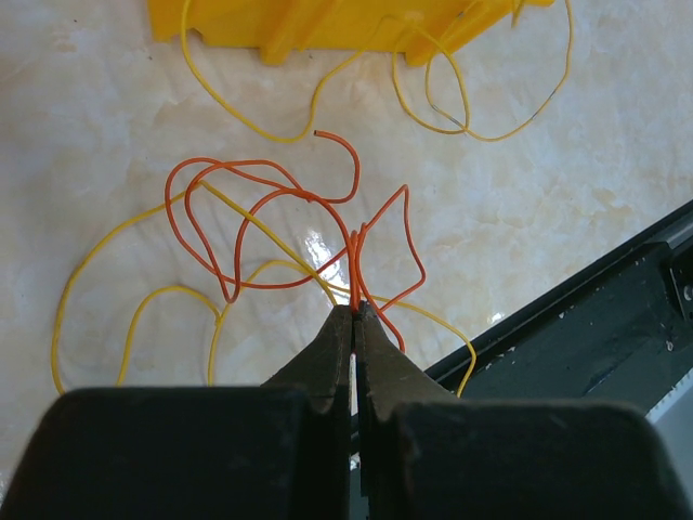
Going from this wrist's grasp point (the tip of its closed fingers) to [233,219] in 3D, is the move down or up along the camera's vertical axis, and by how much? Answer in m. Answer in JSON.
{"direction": "up", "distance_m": 0.040}

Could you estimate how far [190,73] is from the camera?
203mm

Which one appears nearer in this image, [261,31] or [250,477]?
[250,477]

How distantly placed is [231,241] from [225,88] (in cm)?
7.6

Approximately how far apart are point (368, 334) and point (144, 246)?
0.13 metres

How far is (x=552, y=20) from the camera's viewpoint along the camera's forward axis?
31.7 cm

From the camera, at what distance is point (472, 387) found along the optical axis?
0.27 m

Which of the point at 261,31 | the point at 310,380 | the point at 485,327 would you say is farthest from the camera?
the point at 485,327

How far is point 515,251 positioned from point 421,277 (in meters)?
0.08

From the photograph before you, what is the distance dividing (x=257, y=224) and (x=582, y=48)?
298 millimetres

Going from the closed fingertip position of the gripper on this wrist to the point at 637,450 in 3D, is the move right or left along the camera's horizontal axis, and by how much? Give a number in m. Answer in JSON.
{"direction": "right", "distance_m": 0.020}

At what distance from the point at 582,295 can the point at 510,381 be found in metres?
0.10

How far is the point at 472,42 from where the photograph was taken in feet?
0.92

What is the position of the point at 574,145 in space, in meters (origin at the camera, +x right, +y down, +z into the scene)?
(0.171, -0.088, 0.323)

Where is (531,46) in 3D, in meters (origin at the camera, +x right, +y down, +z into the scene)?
(0.131, -0.157, 0.306)

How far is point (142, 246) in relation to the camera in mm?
191

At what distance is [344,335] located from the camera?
0.367ft

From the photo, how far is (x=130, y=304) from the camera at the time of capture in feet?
0.62

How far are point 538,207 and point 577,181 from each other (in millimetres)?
49

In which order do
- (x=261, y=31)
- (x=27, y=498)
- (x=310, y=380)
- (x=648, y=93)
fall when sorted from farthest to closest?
1. (x=648, y=93)
2. (x=261, y=31)
3. (x=310, y=380)
4. (x=27, y=498)

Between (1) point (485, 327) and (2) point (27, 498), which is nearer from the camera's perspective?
(2) point (27, 498)

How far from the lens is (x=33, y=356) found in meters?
0.17

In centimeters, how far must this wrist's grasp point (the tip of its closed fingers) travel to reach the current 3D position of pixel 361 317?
2.0

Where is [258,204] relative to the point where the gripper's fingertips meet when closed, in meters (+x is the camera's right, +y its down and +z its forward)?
(-0.049, -0.048, 0.066)

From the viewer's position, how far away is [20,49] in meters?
0.17

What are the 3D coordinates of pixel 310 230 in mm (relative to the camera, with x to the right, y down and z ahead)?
(-22, -16, 227)
